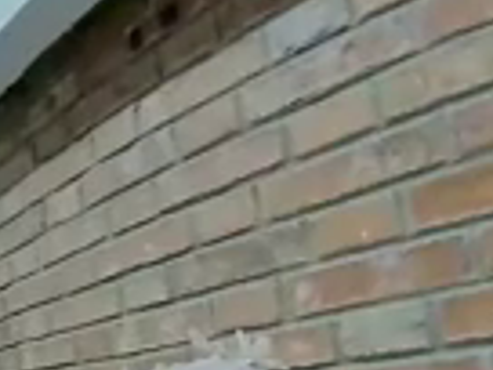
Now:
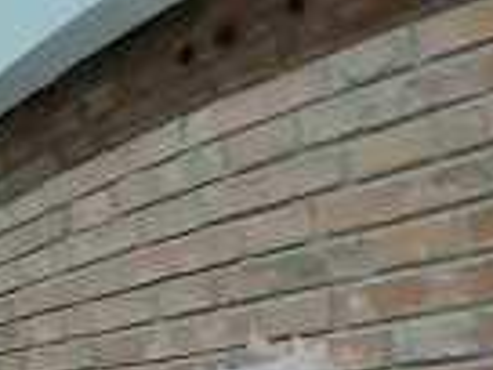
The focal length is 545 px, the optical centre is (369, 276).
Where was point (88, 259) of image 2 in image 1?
[64, 253]
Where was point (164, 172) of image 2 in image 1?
[123, 160]
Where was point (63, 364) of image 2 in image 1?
[50, 359]
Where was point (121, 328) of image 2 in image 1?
[95, 322]
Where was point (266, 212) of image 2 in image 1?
[214, 196]
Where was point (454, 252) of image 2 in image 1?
[399, 233]
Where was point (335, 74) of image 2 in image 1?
[273, 43]
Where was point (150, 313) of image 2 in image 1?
[118, 307]
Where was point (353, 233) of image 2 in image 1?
[296, 216]
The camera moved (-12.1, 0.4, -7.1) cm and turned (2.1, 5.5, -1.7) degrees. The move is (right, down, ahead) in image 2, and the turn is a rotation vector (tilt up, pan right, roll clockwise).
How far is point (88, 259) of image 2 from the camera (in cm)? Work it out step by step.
In image 1: (64, 253)
Lens distortion: too large to triangulate
Depth by eye ≈ 89.5 cm
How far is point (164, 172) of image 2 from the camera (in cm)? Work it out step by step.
In image 1: (123, 160)
Lens distortion: too large to triangulate
Depth by eye ≈ 80.5 cm
